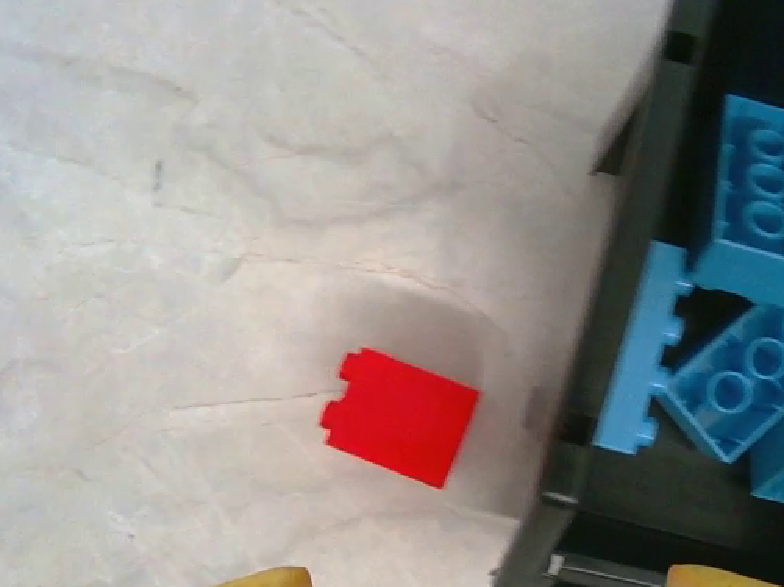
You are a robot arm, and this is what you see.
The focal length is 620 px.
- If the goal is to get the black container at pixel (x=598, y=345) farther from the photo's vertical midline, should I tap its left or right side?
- Left.
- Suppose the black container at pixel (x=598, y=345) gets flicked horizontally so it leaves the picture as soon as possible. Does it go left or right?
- Right.
